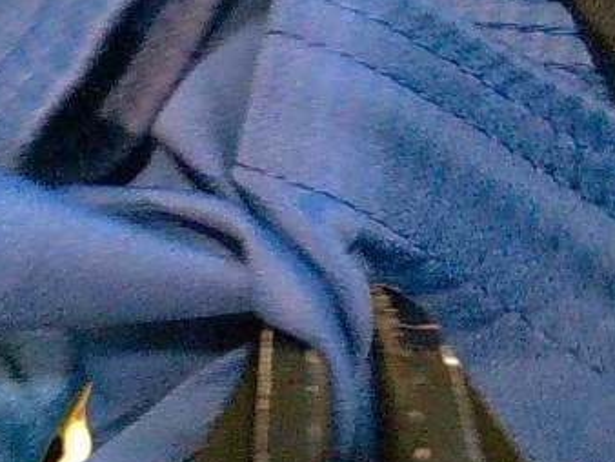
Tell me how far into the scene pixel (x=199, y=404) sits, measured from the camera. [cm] 8.0 cm
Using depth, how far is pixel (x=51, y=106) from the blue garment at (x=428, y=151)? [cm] 4.5 cm
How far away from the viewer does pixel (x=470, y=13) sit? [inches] 4.3 in
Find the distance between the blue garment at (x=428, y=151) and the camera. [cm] 9.3 cm
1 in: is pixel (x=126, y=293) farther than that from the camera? yes
